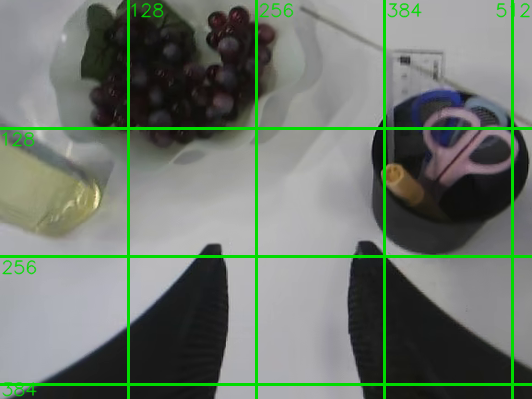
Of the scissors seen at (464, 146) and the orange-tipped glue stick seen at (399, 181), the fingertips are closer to the orange-tipped glue stick.
